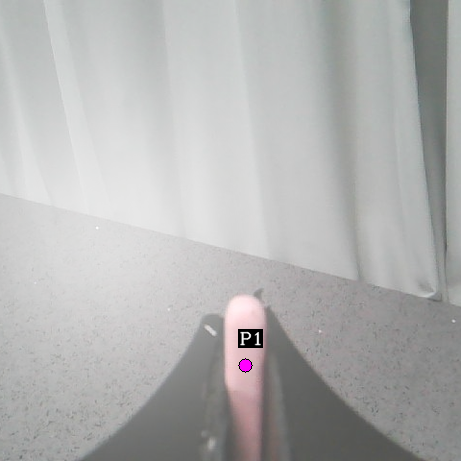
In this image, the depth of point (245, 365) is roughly 9 centimeters.
